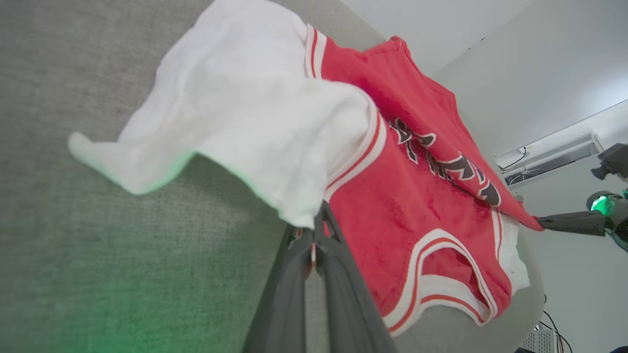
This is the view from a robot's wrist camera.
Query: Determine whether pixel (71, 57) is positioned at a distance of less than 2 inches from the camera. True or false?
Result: False
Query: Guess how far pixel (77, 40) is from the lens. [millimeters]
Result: 99 millimeters
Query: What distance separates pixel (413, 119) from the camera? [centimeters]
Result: 22.7 centimeters
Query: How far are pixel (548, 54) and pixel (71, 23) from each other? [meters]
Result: 1.179 meters
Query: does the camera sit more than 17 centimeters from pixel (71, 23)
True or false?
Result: False
